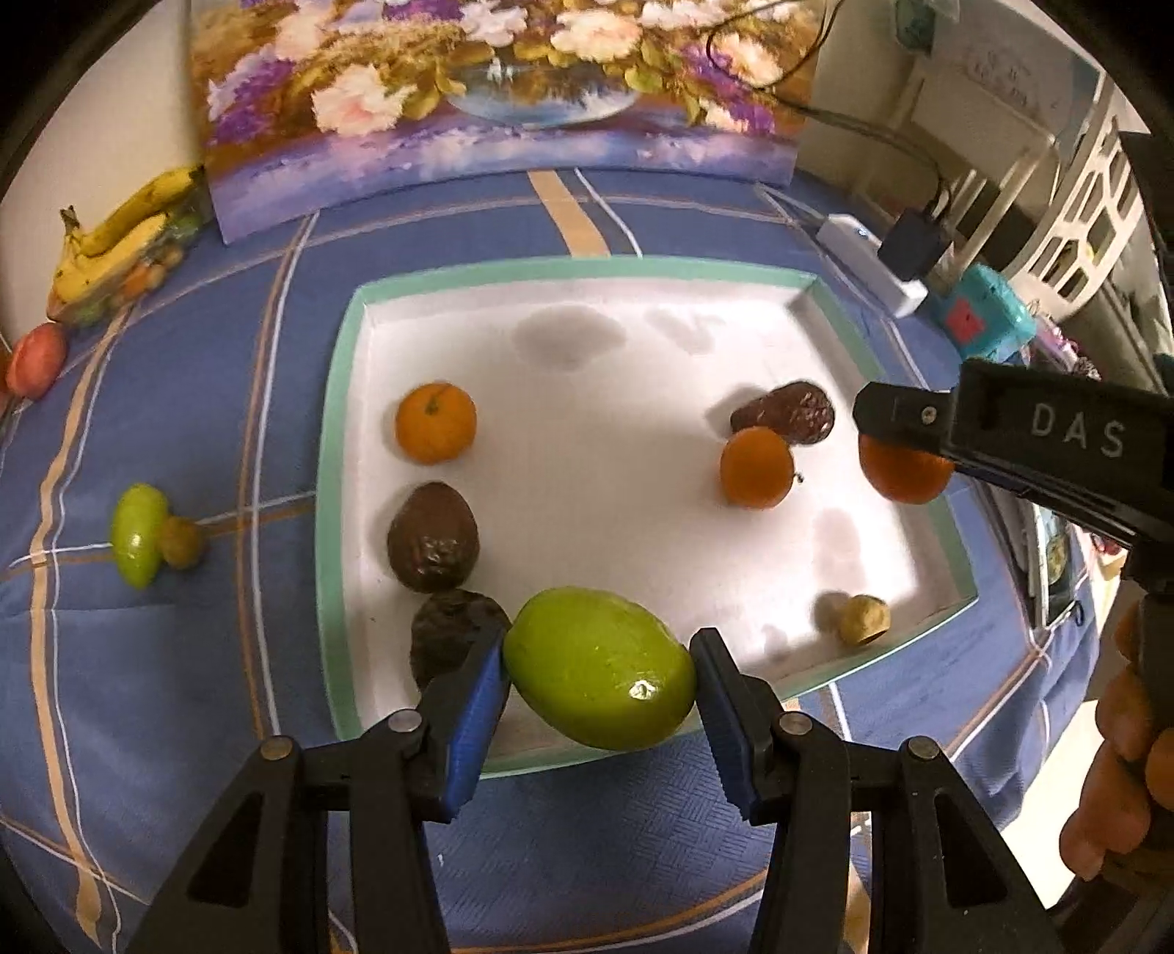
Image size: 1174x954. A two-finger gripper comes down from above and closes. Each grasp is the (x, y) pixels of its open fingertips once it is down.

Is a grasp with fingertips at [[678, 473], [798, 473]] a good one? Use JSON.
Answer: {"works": true}

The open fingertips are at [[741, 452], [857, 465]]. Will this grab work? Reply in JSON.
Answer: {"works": false, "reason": "finger_hits_object"}

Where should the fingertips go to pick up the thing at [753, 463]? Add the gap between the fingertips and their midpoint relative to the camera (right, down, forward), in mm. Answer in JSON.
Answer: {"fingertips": [[699, 440], [787, 525]], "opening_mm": 56, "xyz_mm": [68, -15, 194]}

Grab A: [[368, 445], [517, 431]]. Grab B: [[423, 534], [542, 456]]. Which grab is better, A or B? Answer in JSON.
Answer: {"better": "A", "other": "misses"}

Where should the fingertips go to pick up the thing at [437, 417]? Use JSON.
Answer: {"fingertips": [[379, 458], [500, 418]]}

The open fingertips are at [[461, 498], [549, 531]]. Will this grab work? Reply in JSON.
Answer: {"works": false, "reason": "finger_hits_object"}

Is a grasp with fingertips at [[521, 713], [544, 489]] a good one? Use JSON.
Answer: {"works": false, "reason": "slips"}

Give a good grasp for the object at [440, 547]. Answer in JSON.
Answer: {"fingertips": [[376, 595], [515, 559]]}

